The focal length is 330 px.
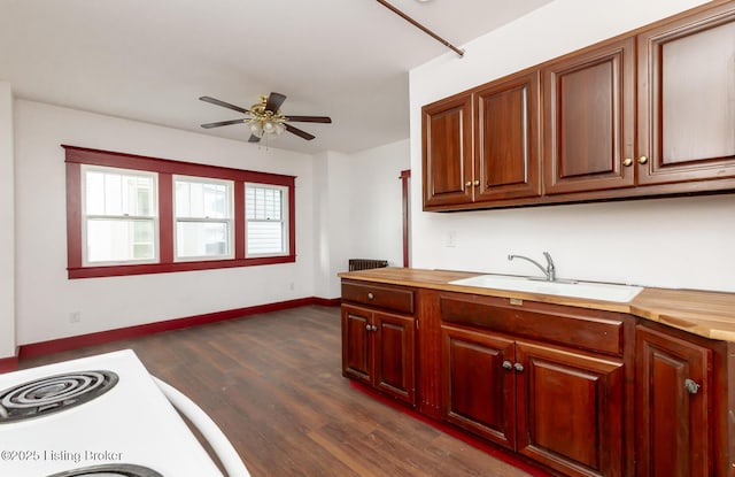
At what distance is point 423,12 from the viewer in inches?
85.0

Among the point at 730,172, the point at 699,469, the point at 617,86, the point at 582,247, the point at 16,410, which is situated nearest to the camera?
the point at 16,410

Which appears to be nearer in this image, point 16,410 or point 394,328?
point 16,410

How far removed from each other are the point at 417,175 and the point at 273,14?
5.00 feet

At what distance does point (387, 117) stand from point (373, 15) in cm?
192

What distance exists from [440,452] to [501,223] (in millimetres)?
1517

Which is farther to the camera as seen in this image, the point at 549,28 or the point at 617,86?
the point at 549,28

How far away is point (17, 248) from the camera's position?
339 centimetres

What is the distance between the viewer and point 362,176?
5.74 metres

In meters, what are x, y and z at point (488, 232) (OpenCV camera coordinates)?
(0.90, -0.04, 2.46)

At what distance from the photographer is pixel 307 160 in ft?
19.1

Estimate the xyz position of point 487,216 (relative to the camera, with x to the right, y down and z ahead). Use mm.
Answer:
(891, -162, 2457)

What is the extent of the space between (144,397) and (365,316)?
1.79 meters

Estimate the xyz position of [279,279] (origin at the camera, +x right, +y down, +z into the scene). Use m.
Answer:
(-1.46, 0.69, 5.48)

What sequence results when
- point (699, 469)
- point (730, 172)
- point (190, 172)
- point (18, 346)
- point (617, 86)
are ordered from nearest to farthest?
point (699, 469) → point (730, 172) → point (617, 86) → point (18, 346) → point (190, 172)

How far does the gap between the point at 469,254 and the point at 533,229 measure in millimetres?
499

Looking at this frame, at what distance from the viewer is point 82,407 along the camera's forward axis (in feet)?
2.24

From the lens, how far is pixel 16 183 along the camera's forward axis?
3.38m

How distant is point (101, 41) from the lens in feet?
8.00

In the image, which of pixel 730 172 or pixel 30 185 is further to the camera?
pixel 30 185

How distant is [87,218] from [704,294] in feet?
17.5

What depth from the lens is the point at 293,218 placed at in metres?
5.64

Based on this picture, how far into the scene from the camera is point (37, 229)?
351cm
